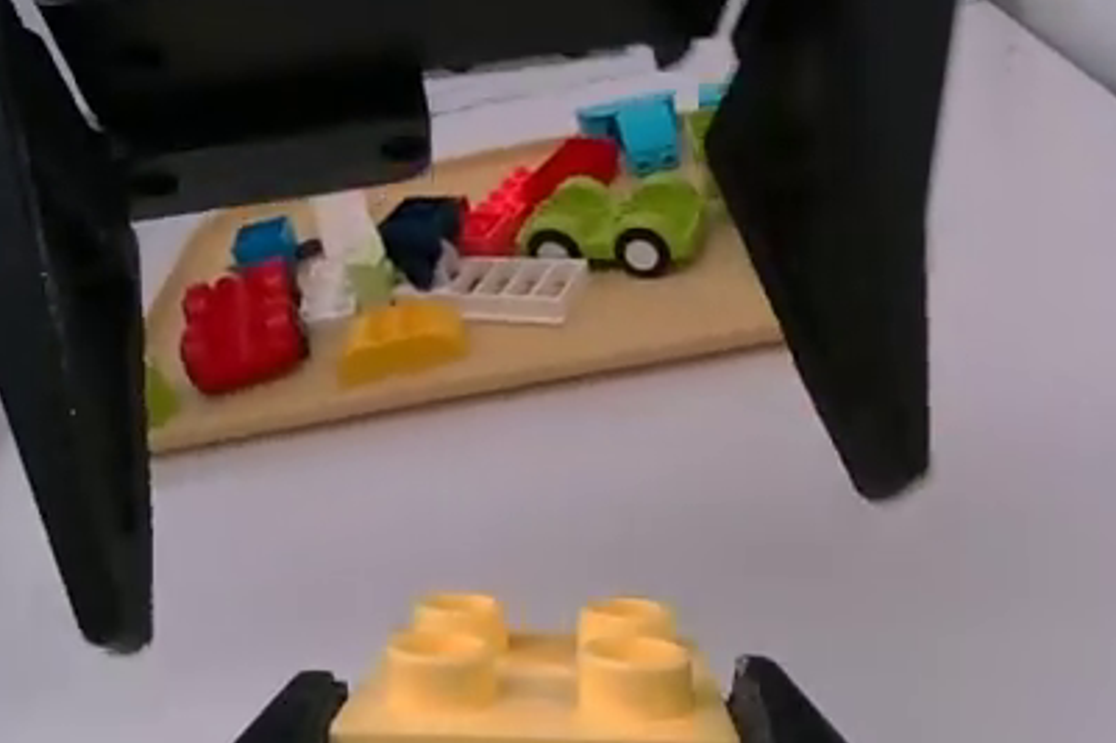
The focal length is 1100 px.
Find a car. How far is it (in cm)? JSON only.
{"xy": [647, 232], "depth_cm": 55.3}
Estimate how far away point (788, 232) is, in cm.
16.0
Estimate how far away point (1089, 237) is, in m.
0.519
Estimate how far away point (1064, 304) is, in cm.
47.8
